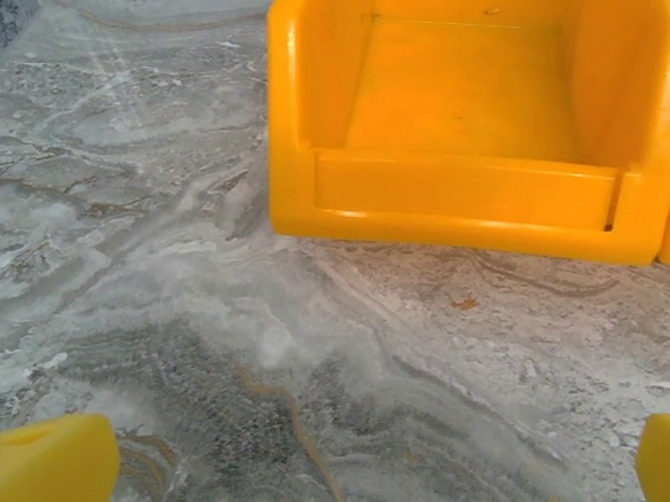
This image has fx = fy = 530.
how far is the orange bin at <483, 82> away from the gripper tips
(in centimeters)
20.2

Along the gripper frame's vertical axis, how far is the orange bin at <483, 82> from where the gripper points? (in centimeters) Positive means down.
-3.5

